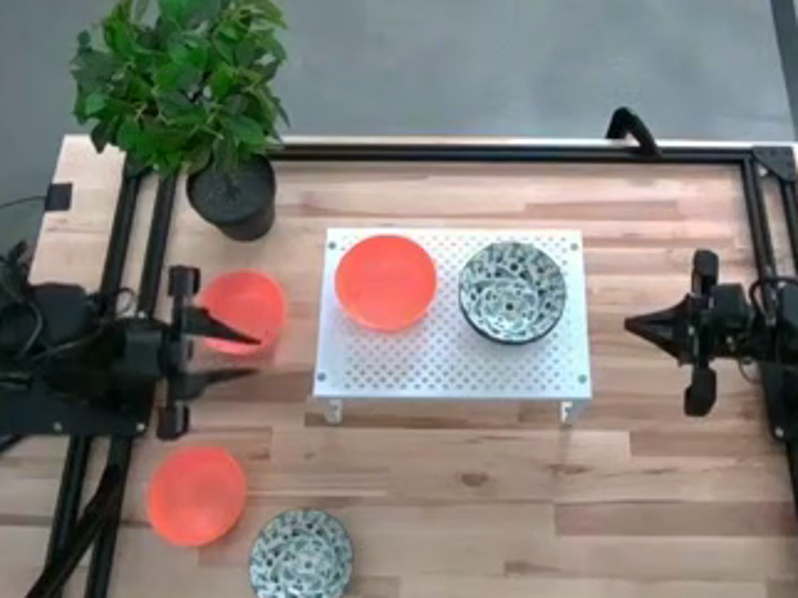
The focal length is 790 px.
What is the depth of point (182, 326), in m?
0.83
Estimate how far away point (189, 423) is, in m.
0.86
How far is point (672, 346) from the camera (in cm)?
91.5
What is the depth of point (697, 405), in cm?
86.1
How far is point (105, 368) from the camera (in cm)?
81.6
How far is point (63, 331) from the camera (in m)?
0.73
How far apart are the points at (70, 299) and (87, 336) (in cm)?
4.5
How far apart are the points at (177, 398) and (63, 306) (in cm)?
14.7
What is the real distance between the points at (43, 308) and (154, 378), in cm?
12.1
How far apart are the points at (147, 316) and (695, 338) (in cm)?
58.7
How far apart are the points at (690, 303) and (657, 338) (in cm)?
5.4
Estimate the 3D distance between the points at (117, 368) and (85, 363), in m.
0.04
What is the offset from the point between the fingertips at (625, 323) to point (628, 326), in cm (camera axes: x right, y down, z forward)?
0.2, 0.3, -0.6
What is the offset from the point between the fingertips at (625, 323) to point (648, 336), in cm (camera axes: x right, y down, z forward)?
2.4, 1.4, -0.7
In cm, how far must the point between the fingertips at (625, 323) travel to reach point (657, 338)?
4.0
